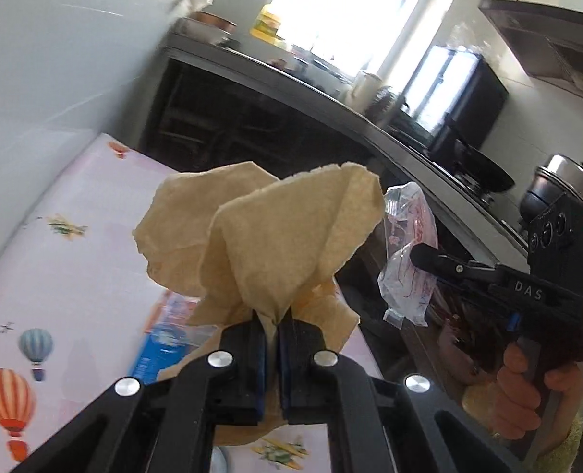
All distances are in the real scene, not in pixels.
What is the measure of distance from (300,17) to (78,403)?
197.8cm

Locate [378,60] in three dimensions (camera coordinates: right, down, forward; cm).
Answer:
(60.1, -115.3, 164.0)

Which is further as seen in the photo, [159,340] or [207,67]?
[207,67]

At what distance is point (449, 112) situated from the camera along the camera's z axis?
3.828ft

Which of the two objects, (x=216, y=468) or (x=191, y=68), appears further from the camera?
(x=191, y=68)

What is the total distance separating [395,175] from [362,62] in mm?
1091

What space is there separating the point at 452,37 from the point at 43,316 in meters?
1.972

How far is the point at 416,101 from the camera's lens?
150.7 centimetres

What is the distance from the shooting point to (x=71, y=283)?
27.9cm

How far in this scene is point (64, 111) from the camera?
0.374 metres

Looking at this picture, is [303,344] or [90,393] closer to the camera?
[303,344]

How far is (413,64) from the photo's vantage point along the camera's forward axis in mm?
1474

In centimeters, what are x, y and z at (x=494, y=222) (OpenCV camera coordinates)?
(50.5, -3.0, 60.5)

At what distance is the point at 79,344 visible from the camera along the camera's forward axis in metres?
0.234

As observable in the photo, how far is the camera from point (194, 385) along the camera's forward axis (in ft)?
0.204

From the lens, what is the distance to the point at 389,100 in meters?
1.563

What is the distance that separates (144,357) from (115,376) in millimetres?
44

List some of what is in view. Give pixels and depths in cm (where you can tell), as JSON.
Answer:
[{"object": "blue packet", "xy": [165, 340], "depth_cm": 27.1}, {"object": "tan paper", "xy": [266, 235], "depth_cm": 9.9}, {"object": "pink table", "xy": [74, 254], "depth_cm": 31.1}, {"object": "dark counter", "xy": [314, 86]}, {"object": "clear wrapper", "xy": [403, 254]}]
